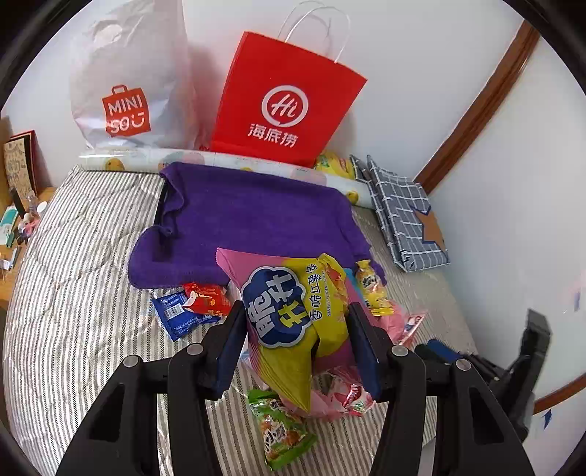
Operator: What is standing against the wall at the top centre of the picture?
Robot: A red H&M Home bag
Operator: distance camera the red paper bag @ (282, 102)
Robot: Approximately 34.3 cm.
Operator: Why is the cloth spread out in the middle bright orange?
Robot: It isn't orange; the cloth in the middle is purple.
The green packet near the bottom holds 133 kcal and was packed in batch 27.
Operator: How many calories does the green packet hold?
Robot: 133 kcal
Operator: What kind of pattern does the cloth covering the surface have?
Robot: It has thin dark wavy stripes on a pale background.
